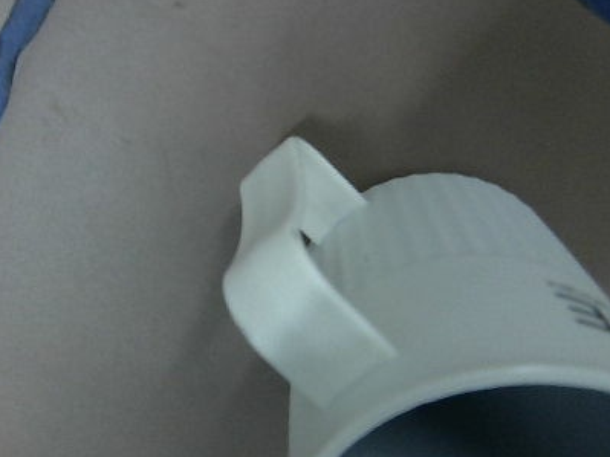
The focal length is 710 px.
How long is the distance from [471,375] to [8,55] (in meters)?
0.14

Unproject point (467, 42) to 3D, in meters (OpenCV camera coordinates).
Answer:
(0.041, -0.048, 0.185)

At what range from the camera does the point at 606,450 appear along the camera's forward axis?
0.561ft

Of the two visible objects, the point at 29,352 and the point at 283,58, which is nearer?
the point at 283,58

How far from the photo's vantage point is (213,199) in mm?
203

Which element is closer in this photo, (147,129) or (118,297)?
(147,129)

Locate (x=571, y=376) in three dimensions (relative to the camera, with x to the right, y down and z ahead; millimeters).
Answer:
(41, 23, 113)

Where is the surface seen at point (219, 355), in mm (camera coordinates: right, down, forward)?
(-28, 41, 225)

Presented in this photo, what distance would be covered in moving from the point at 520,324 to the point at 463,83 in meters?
0.09

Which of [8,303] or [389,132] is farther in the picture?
[8,303]

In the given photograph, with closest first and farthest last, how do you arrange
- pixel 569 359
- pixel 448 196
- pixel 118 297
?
pixel 569 359, pixel 448 196, pixel 118 297

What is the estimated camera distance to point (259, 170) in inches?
7.50

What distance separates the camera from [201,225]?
0.21m

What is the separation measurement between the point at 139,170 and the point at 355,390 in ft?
0.34

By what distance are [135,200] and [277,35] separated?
0.204 feet

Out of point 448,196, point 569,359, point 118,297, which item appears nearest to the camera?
point 569,359

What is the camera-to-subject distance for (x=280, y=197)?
6.17 inches

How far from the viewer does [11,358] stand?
0.740 feet

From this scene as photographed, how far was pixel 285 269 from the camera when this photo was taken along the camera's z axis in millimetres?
127

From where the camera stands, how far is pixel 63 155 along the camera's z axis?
196 mm

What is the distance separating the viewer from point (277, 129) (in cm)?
19.4
